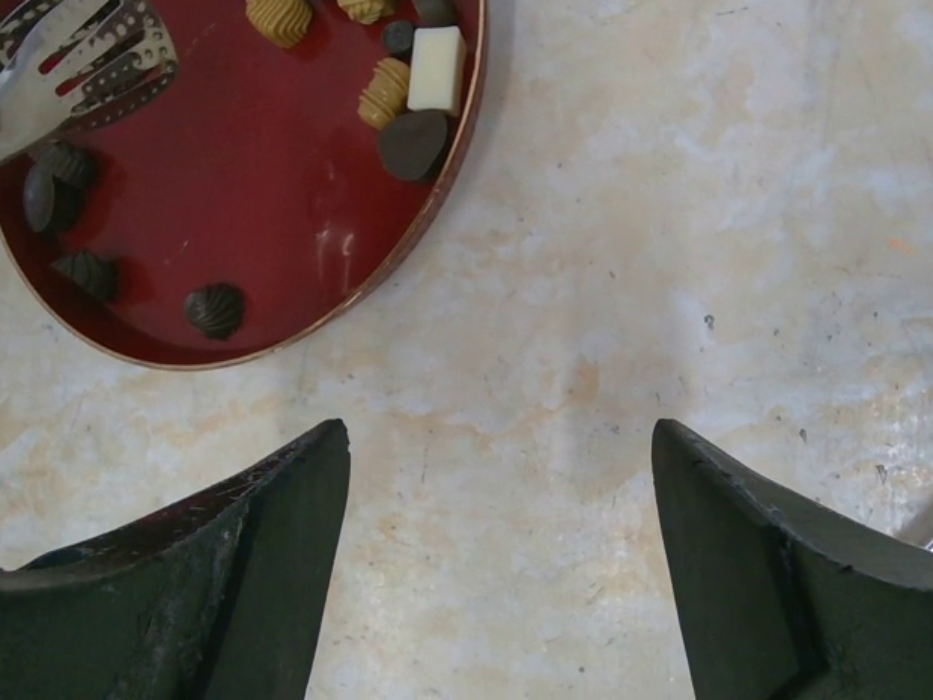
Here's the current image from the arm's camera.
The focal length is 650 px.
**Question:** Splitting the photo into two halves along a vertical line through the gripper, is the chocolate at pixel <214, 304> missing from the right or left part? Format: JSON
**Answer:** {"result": "right"}

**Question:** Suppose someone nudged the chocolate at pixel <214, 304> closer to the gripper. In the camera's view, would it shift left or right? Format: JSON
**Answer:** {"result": "right"}

